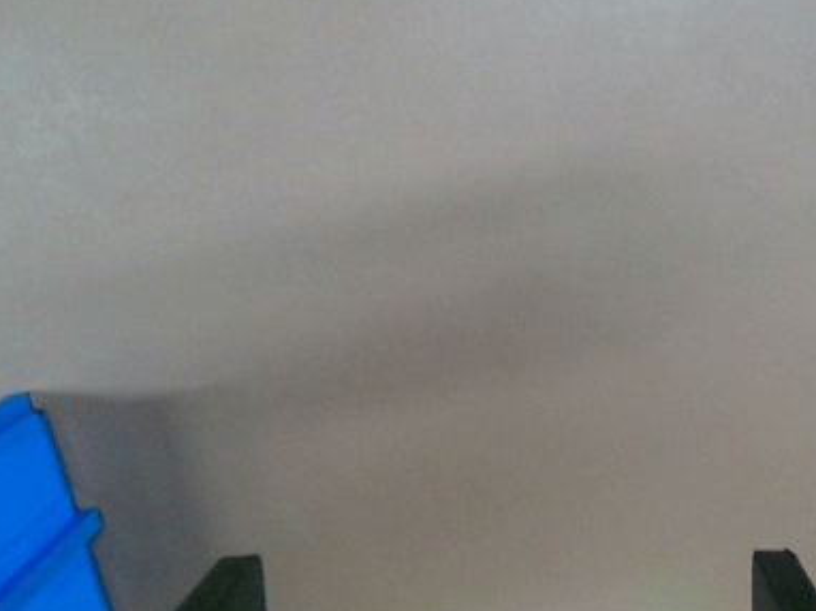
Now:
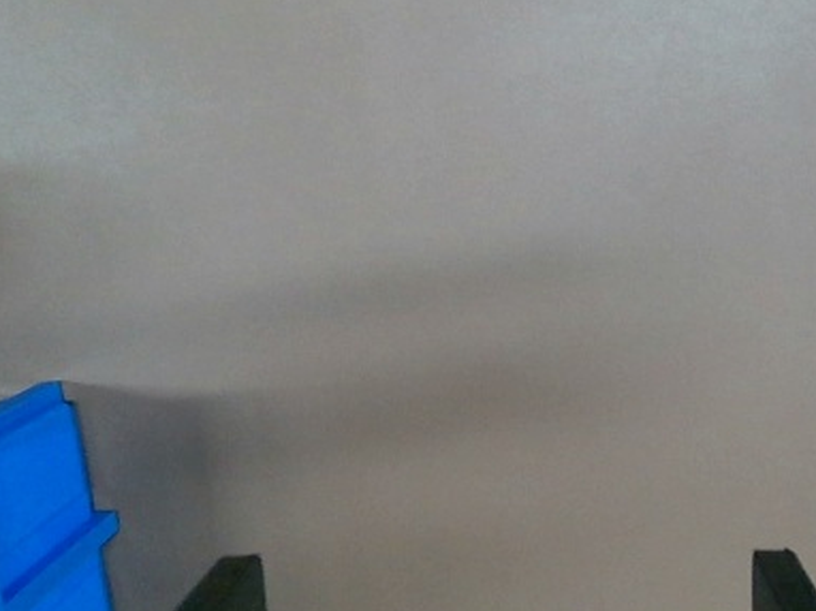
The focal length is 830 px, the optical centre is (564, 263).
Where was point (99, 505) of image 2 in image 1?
[81, 504]
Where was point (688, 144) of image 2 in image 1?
[613, 109]
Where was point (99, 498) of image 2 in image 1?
[80, 498]
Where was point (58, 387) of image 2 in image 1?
[27, 398]
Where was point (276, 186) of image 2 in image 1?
[212, 185]
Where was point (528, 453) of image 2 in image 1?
[487, 422]
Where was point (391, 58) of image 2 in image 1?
[311, 49]
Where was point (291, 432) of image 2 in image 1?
[257, 420]
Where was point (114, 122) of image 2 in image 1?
[44, 136]
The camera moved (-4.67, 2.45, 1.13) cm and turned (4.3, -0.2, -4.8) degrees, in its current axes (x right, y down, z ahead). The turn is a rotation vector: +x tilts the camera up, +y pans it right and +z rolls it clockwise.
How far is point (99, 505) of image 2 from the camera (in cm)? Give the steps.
In image 1: (81, 504)
Lens distortion: small
Without the rotation = (81, 504) rotated by (-4.3, 0.2, 4.8) degrees = (52, 530)
Disparity in x = 52 - 99 = -47 px
Pixels from centre = 52 - 564 = -512 px
Depth = (focal length × move right - pixels from centre × move ahead) / disparity = (830 × (-4.67) - (-512) × 1.13) / (-47) = (-3876.1 - (-578.56)) / (-47) = -3297.54 / (-47) = 70.2 cm
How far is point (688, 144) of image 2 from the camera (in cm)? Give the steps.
In image 1: (613, 109)
Lens distortion: small
Without the rotation = (613, 109) rotated by (-4.3, 0.2, 4.8) degrees = (625, 177)
Disparity in x = 625 - 688 = -63 px
Pixels from centre = 625 - 564 = 61 px
Depth = (focal length × move right - pixels from centre × move ahead) / disparity = (830 × (-4.67) - 61 × 1.13) / (-63) = (-3876.1 - 68.93) / (-63) = -3945.03 / (-63) = 62.6 cm
